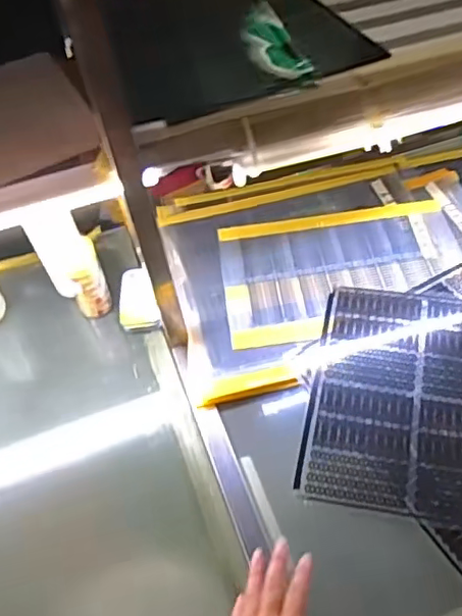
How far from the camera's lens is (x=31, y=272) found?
0.925 m

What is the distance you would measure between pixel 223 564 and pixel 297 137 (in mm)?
488

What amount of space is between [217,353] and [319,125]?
1.070 feet

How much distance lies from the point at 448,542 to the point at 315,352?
0.989 ft

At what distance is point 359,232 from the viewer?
96.1cm

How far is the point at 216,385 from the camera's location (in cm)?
77.8

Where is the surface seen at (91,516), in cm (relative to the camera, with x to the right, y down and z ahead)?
(-20.2, 30.5, 81.7)

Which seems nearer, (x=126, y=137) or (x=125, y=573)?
(x=126, y=137)

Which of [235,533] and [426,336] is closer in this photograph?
[235,533]

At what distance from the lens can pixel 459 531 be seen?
0.618 meters

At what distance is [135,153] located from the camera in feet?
2.057

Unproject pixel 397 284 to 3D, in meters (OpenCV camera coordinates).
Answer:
(0.256, -0.034, 0.868)

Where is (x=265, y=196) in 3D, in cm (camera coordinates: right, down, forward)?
(6.4, -19.2, 103.6)

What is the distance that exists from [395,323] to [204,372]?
283 millimetres

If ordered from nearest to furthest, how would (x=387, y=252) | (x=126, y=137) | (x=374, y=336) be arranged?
(x=126, y=137) < (x=374, y=336) < (x=387, y=252)

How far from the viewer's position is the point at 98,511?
2.707 feet

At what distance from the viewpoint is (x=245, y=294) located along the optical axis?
88.6 cm

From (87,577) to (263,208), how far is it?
0.653 meters

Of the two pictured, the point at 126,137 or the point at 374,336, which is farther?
the point at 374,336

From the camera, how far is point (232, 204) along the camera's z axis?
102.6 cm

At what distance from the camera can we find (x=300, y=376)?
0.776 meters

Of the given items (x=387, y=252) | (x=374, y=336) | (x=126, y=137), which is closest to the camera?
(x=126, y=137)

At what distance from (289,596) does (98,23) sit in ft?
1.776
